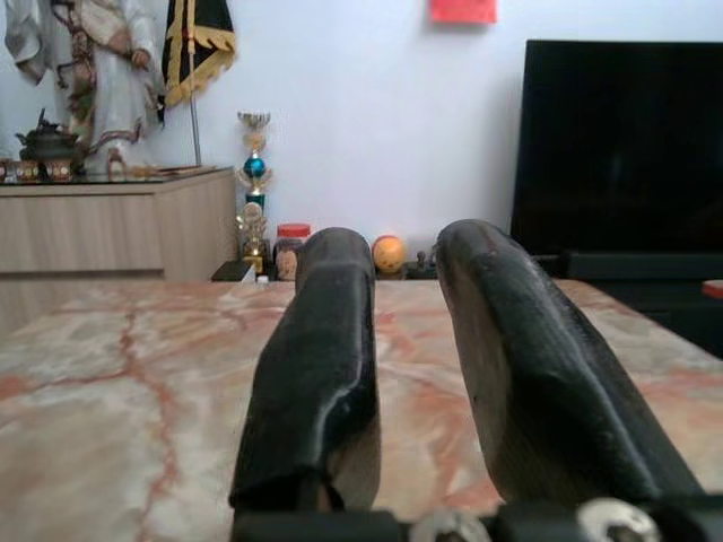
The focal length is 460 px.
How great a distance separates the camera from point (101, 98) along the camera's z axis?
1.150m

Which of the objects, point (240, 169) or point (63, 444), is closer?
point (63, 444)

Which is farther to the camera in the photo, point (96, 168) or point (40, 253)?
point (96, 168)

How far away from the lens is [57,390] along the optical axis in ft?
1.466

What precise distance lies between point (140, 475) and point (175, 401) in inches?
4.02

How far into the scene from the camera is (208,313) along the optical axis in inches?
25.49

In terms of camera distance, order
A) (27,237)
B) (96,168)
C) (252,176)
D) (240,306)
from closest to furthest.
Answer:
1. (240,306)
2. (27,237)
3. (96,168)
4. (252,176)

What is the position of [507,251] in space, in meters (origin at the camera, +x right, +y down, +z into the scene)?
(0.027, -0.003, 0.082)

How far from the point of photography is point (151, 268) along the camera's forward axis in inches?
36.00

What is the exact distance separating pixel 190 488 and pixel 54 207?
78.8 centimetres

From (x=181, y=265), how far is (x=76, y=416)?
628 mm

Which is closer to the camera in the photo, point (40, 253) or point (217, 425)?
point (217, 425)

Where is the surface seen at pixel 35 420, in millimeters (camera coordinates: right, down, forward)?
(-285, 136, 399)

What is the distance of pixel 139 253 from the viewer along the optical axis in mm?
907

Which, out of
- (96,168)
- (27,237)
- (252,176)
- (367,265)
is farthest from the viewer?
(252,176)

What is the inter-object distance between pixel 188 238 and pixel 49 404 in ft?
2.138

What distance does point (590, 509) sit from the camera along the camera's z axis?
0.062 m

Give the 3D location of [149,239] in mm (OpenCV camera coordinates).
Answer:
(-416, -51, 900)

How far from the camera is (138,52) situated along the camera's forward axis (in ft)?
3.873

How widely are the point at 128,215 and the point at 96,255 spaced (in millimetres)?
111

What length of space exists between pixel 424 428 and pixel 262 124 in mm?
1209

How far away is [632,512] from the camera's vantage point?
0.061 meters

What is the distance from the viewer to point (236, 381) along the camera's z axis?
18.14 inches
